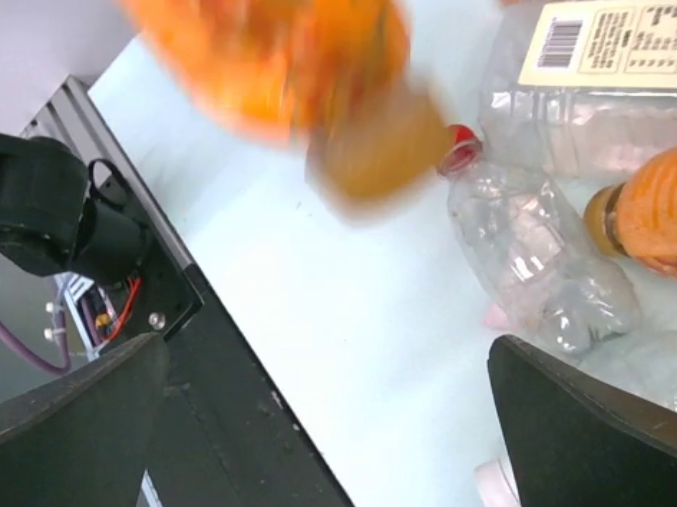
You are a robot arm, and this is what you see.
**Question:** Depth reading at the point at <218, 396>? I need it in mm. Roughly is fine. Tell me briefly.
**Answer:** I'd estimate 406 millimeters.

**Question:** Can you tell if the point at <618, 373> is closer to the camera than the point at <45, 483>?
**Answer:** Nope

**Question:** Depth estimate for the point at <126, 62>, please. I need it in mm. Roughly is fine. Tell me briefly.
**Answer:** The point at <126, 62> sits about 639 millimeters away.

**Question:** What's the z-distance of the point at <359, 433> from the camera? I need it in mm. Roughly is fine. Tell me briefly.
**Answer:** Roughly 346 millimeters.

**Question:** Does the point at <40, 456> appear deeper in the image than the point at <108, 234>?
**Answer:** Nope

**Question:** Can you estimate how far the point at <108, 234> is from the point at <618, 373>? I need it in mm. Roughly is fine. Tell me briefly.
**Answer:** They're about 376 millimeters apart.

